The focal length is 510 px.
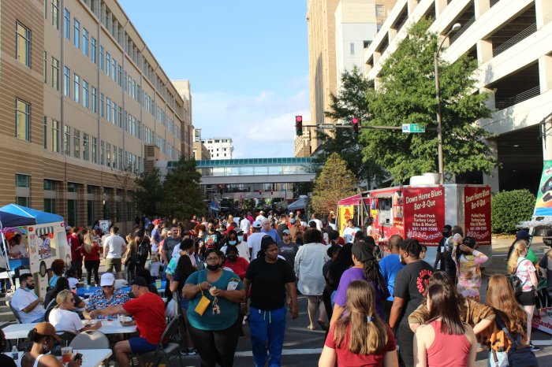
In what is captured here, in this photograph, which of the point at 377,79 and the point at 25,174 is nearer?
the point at 25,174

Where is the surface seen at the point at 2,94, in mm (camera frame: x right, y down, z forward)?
(-10767, -3527, 20016)

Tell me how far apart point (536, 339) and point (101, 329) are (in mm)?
6809

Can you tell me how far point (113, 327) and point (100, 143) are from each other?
32.8 metres

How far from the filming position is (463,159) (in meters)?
24.1

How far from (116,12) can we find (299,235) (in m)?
34.5

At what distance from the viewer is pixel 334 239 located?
1012 cm

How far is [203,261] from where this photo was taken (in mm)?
11273

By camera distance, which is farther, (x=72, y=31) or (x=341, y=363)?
(x=72, y=31)

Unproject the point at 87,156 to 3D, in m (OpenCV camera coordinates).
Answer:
(-12.79, -1.84, 34.41)

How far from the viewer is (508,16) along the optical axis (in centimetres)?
2650

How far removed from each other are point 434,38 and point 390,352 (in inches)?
920

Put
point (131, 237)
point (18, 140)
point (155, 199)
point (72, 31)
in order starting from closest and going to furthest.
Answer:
point (131, 237) → point (18, 140) → point (72, 31) → point (155, 199)

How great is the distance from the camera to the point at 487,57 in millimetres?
29453

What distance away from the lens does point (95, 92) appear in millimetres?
36438

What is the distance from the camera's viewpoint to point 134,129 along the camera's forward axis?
49.0 m

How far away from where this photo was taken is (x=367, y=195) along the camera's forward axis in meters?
22.5

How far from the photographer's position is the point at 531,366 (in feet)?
15.3

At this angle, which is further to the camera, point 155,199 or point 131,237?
point 155,199

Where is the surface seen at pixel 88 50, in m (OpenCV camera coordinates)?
(-12.92, -9.22, 35.03)

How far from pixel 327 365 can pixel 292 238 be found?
12070mm

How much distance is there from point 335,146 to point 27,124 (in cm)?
2252

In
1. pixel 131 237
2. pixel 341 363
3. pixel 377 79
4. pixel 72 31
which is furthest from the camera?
pixel 377 79
